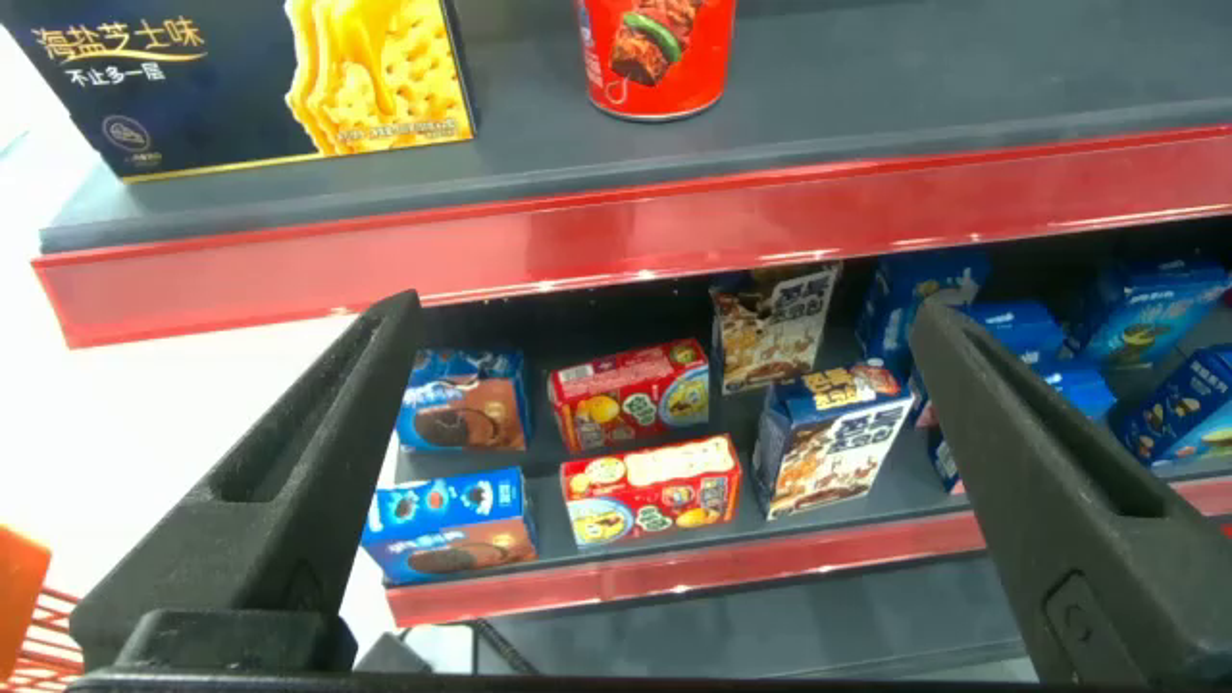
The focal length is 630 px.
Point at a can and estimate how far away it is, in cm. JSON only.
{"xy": [657, 41], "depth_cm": 26.5}
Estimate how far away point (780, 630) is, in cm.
88.8
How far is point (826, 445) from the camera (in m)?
0.51
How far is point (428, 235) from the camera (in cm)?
26.7
